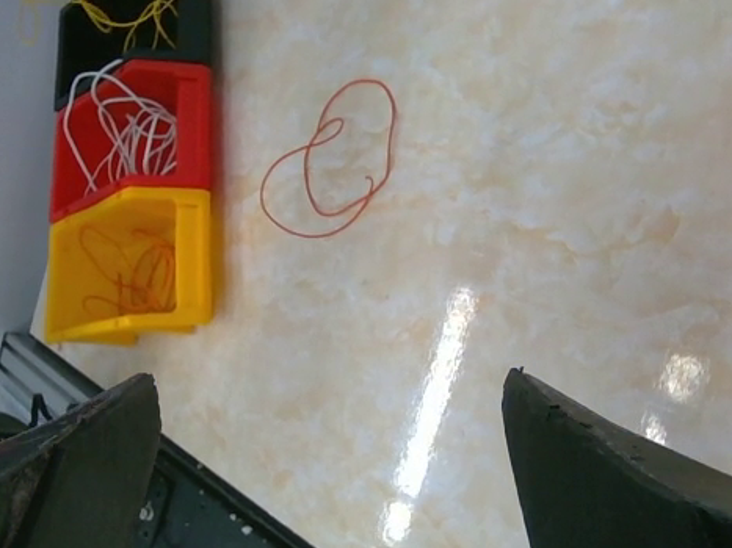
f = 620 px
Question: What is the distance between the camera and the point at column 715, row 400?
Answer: 31.0 centimeters.

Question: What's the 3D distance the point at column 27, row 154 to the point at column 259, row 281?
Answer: 43.9 centimeters.

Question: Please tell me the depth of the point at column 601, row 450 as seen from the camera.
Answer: 9.6 centimeters.

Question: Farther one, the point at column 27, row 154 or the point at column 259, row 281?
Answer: The point at column 27, row 154.

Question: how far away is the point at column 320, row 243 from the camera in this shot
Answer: 48.6 centimeters.

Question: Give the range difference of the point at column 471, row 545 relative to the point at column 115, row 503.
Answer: 25.9 centimeters.

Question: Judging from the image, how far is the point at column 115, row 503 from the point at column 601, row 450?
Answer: 8.8 centimeters.

